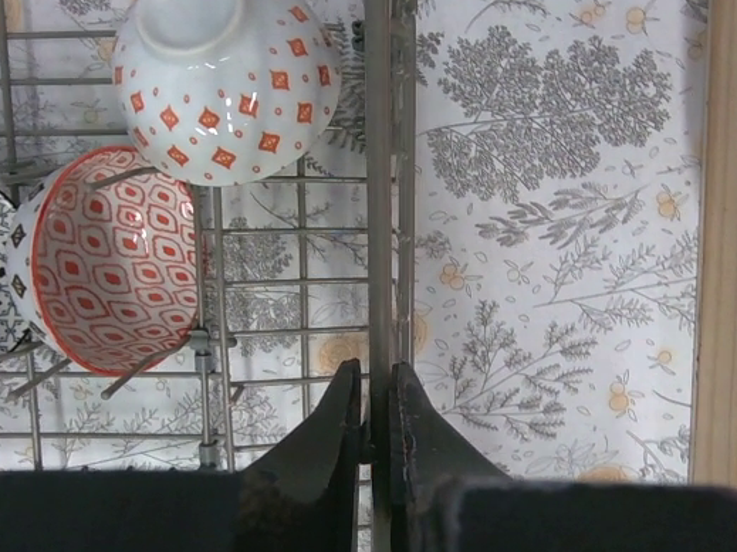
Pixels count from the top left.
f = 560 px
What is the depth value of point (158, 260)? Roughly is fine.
about 329 millimetres
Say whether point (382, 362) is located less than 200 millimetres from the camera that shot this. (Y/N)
Y
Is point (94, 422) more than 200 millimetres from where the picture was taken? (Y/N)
Y
